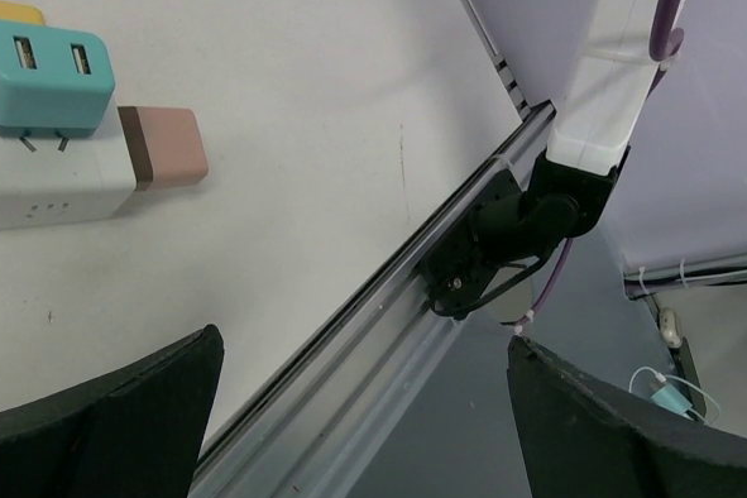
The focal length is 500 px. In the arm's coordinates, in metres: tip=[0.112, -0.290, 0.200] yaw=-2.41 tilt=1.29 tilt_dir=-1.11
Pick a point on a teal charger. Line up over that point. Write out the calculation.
Teal charger: pixel (47, 76)
Going straight down, the gripper lands at: (153, 386)
Gap right in the picture: about -0.087 m
Gap up in the picture: about 0.099 m
Picture right, in the arm's axes = (cos(yaw), sin(yaw)) = (cos(-2.41), sin(-2.41)) = (-0.744, -0.668)
Picture up, in the arm's axes = (-sin(yaw), cos(yaw)) = (0.668, -0.744)
Move = gap right * picture right + gap up * picture up = -0.087 * (-0.744, -0.668) + 0.099 * (0.668, -0.744) = (0.131, -0.016) m
New position = tip + move = (0.112, -0.290) + (0.131, -0.016) = (0.243, -0.306) m
Length of the move = sqrt(0.131^2 + (-0.016)^2) = 0.132 m
Lined up before the move (within 0.02 m)? 0.132 >= 0.02, so no
